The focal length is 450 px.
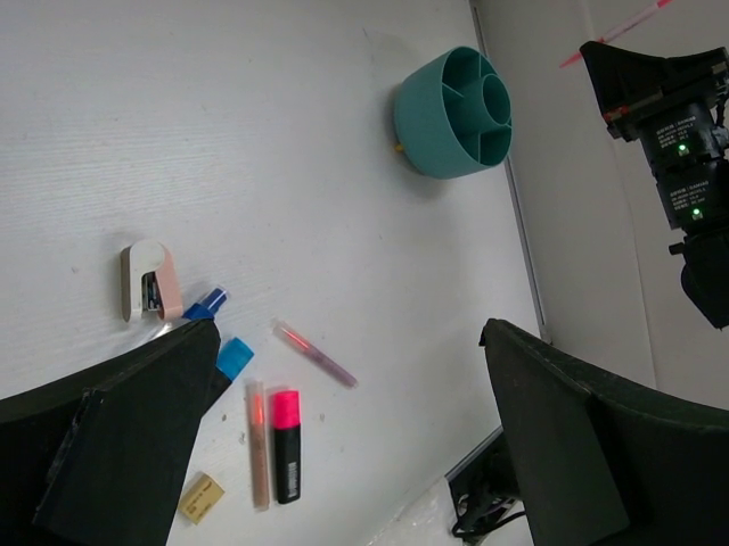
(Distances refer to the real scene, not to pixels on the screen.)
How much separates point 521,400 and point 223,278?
34.2 cm

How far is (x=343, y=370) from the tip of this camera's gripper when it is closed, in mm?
348

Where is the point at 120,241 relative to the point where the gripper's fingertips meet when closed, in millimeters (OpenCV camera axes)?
(-193, -47, 205)

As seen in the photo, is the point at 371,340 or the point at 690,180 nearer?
the point at 690,180

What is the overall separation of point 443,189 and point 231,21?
34.0 cm

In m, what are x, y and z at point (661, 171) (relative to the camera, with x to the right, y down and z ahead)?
(0.267, -0.099, 0.402)

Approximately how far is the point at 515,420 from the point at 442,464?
513 mm

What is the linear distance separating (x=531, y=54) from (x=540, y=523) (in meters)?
0.824

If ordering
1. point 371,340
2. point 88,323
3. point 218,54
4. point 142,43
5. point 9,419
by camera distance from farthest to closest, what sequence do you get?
point 371,340
point 218,54
point 142,43
point 88,323
point 9,419

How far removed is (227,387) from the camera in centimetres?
38.9

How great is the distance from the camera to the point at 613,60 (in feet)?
1.399

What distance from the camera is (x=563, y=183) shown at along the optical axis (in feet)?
2.538

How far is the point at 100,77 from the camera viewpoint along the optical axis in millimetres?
355

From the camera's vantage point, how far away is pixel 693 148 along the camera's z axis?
0.382 m

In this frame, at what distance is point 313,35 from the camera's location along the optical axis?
1.650 ft

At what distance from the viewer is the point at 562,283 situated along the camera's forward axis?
0.819 metres

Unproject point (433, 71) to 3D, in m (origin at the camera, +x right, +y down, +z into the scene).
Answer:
(0.076, -0.241, 0.511)

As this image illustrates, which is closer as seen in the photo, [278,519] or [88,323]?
[88,323]

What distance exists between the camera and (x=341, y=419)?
485mm

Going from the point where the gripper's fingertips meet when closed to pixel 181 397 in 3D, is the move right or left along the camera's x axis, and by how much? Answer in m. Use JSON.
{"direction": "left", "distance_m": 0.045}

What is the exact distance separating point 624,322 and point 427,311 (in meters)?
0.409

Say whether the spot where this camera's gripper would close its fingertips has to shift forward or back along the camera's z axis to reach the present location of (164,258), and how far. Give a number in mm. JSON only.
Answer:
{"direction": "forward", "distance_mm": 205}

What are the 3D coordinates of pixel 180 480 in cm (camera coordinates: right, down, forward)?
(-5.1, 5.5, 12.1)

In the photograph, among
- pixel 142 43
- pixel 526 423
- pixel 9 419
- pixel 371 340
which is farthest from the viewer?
pixel 371 340

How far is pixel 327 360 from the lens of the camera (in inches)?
18.64

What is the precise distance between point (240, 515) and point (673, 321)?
0.702m
